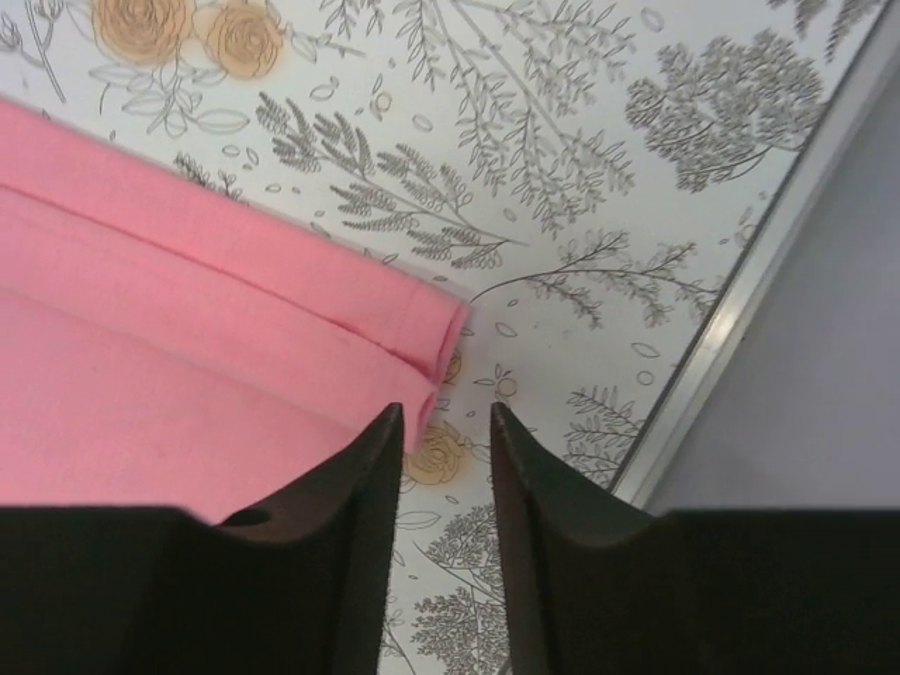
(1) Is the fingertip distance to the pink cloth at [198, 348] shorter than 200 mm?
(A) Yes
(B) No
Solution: A
